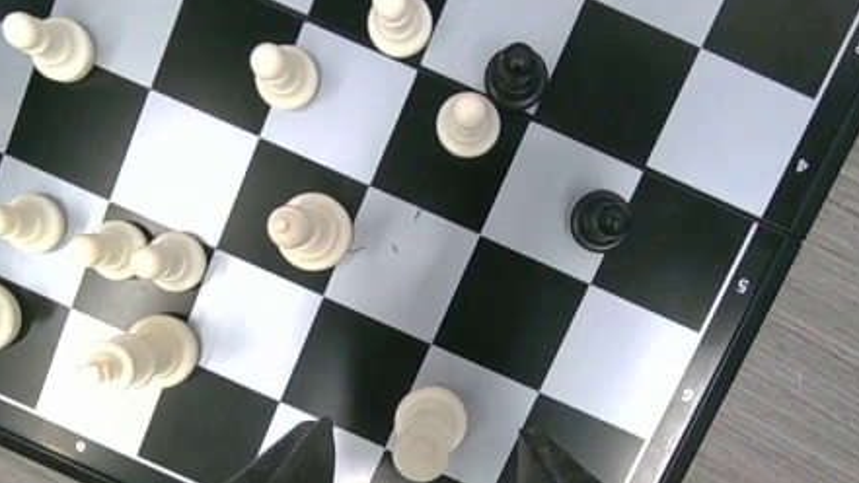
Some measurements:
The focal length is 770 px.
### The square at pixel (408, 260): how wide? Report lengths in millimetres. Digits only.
29

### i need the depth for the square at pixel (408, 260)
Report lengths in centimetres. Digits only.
20.0

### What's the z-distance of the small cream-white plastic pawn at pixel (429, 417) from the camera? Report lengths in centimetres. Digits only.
18.7

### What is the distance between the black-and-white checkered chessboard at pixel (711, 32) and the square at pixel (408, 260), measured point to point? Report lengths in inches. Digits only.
3.7

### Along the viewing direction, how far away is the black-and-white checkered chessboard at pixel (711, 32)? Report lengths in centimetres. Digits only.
18.7

